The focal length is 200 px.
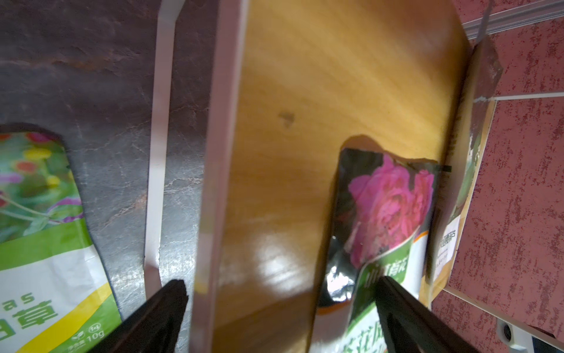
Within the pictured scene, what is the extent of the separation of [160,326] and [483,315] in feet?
2.824

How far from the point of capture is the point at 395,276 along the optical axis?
0.097 meters

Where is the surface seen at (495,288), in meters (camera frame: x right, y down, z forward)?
(0.595, 0.292, 0.545)

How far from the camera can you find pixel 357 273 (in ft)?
0.247

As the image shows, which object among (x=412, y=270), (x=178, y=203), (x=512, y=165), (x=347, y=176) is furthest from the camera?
(x=512, y=165)

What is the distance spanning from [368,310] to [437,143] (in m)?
0.097

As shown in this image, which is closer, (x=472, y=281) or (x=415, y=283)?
(x=415, y=283)

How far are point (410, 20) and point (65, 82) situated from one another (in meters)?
0.201

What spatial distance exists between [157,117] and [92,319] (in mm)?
161

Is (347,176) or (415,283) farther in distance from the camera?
(415,283)

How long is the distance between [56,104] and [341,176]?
186 millimetres

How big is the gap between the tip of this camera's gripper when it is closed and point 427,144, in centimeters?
10.5

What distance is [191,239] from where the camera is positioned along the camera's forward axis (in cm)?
20.3

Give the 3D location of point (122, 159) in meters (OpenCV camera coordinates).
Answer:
(-0.125, -0.012, 0.157)

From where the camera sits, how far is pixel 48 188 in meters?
0.130

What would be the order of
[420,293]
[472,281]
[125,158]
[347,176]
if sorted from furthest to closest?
[472,281] > [125,158] > [420,293] > [347,176]

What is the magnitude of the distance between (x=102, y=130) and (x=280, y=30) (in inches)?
6.63

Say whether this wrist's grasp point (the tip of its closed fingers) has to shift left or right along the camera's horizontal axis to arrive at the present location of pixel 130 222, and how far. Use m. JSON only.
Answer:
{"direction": "left", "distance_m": 0.127}

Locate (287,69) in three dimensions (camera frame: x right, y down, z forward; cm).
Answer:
(0.2, -2.3, 4.6)

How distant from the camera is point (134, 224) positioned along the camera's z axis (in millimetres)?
170

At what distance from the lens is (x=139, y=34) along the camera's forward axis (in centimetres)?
14.9

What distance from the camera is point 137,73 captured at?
0.502 feet

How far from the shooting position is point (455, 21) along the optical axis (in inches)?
4.01

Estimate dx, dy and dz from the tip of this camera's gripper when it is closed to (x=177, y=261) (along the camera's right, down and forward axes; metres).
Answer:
(-0.102, 0.030, 0.103)

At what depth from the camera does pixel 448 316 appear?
0.628m

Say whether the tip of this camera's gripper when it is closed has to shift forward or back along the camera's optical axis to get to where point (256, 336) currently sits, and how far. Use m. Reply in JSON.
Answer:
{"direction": "back", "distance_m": 0.041}
